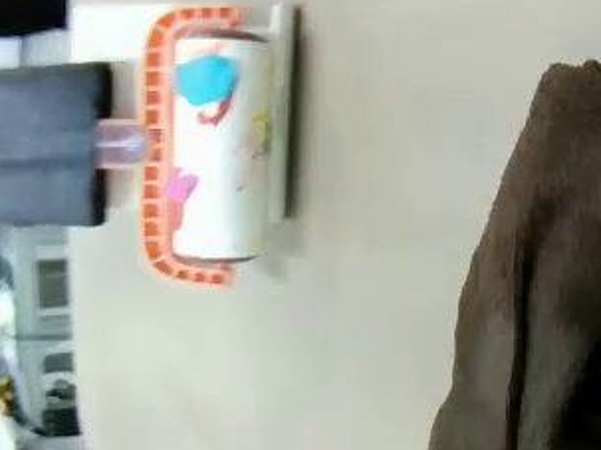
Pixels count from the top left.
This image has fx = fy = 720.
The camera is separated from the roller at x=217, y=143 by 13.2in.
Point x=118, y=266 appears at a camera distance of 24.5in.
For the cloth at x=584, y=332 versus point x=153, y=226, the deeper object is point x=153, y=226.
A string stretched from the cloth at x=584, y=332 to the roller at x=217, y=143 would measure 8.5in.
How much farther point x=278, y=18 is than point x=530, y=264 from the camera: 7.2in.
